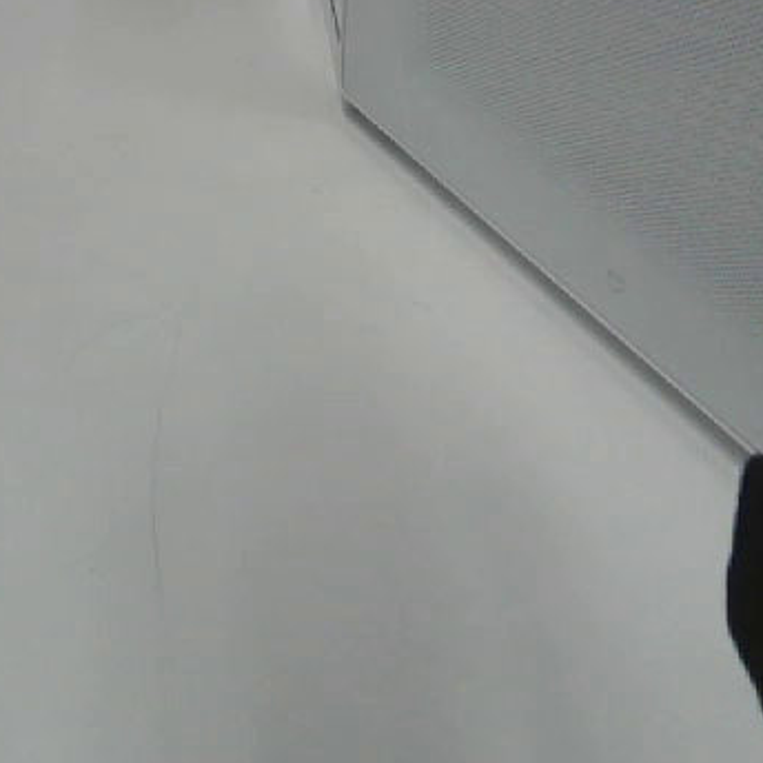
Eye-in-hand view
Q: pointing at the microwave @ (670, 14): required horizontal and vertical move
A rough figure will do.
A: 13 centimetres to the right and 2 centimetres up in the gripper's frame.
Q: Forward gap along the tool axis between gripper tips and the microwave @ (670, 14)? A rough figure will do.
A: The microwave @ (670, 14): 26 centimetres.
